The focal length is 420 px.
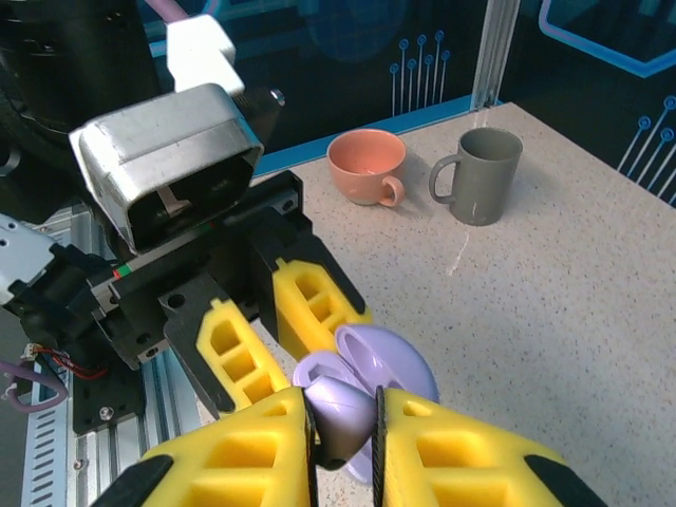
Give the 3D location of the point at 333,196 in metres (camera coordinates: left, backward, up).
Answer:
(0.010, -0.662, 0.097)

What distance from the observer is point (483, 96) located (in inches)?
34.07

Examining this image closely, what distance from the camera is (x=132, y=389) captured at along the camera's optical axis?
44.9 centimetres

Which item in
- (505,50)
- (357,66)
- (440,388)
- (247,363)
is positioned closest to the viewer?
(247,363)

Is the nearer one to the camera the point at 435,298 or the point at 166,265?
the point at 166,265

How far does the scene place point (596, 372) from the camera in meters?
0.439

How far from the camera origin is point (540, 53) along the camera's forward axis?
0.732 metres

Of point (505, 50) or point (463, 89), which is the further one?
point (463, 89)

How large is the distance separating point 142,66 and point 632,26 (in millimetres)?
684

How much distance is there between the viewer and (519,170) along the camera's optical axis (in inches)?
26.71

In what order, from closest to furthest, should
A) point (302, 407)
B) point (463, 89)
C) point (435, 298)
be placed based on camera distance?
point (302, 407) → point (435, 298) → point (463, 89)

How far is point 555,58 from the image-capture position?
708 mm

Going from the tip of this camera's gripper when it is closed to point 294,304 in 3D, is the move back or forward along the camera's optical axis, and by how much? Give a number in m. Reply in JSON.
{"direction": "forward", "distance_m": 0.065}

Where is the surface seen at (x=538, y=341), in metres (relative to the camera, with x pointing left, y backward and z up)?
(-0.226, -0.469, -0.096)

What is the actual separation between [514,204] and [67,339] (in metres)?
0.603

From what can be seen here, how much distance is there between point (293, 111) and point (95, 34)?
60.4 cm

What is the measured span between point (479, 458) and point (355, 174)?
1.732ft

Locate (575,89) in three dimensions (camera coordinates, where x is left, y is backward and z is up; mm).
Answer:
(-397, -690, 284)

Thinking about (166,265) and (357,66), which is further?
(357,66)

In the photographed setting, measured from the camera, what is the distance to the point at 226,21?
593 millimetres

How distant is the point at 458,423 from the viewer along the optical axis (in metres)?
0.072

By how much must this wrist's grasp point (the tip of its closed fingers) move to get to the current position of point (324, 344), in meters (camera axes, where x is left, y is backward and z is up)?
(0.007, -0.065, 0.001)

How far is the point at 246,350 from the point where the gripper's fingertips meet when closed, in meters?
0.064

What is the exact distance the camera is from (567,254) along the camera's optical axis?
553 millimetres

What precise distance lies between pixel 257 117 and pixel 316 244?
59mm

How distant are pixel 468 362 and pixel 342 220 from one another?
0.909 feet

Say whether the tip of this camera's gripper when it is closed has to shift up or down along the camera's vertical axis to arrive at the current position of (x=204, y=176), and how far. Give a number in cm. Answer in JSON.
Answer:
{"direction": "up", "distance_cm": 5.8}
